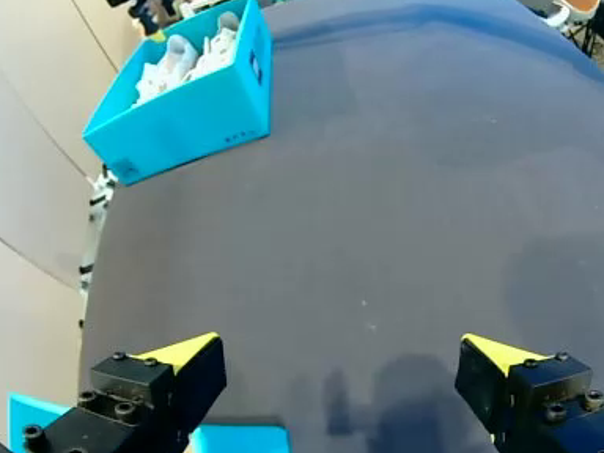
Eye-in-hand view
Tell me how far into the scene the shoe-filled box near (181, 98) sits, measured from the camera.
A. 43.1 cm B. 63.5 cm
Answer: A
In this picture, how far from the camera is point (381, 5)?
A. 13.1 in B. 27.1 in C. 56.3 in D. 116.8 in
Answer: B
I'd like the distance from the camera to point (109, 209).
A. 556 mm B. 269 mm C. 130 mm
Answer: A
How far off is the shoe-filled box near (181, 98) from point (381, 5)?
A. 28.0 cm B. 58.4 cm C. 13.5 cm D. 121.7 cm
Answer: B
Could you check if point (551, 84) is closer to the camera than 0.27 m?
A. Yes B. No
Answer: B
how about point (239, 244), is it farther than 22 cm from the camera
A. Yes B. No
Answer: A
